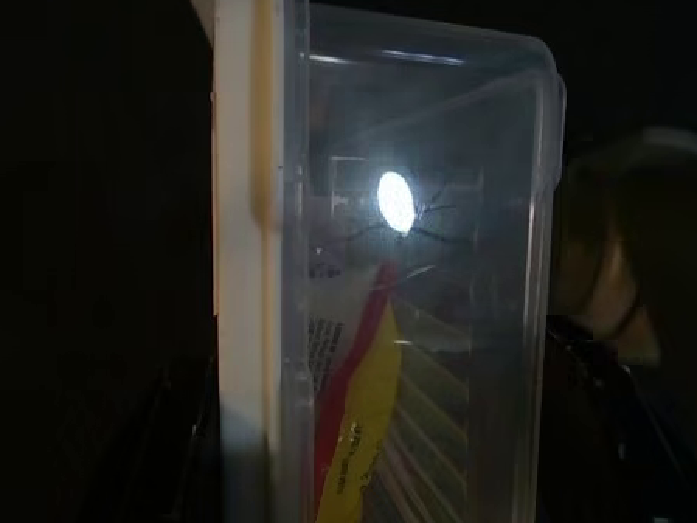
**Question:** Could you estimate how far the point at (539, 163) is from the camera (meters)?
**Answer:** 0.098 m

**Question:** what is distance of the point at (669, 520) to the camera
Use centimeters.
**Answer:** 6.5 cm

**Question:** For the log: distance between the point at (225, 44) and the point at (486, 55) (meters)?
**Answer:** 0.041 m

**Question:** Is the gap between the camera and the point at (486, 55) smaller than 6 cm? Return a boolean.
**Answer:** False

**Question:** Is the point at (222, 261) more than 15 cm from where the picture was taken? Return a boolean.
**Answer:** False

